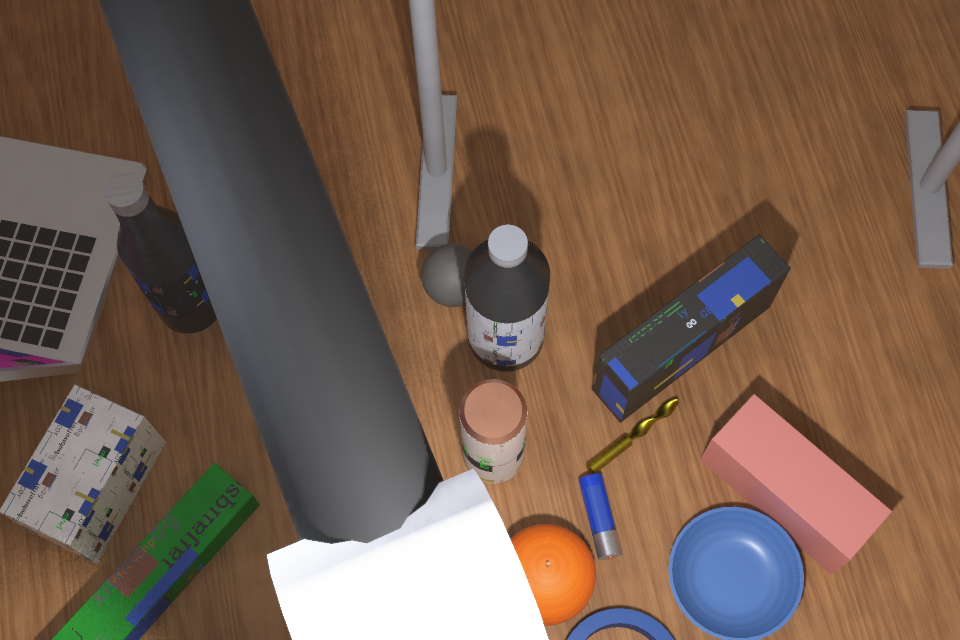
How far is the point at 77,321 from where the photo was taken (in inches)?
46.47

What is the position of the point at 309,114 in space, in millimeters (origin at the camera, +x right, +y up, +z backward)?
(-164, 198, -1267)

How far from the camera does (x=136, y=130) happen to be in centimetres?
126.3

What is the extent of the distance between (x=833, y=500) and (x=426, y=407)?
1.161ft

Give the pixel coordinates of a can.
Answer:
(493,430)

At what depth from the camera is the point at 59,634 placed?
3.470 feet

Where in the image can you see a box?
(84,474)

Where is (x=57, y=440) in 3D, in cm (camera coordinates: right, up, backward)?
(-34.4, -9.8, -107.1)

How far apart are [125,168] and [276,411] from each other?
724 millimetres

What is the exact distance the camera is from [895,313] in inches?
46.74

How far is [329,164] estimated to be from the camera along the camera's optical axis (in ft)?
4.09

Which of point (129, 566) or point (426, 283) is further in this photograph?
point (426, 283)

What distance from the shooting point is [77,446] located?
106.9cm

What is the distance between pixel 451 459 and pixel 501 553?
23.56 inches

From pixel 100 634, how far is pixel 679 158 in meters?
0.67

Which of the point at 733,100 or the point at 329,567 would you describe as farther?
the point at 733,100

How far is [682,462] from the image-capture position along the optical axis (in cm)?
114.0

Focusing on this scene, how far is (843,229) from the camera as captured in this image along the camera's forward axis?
1217 mm
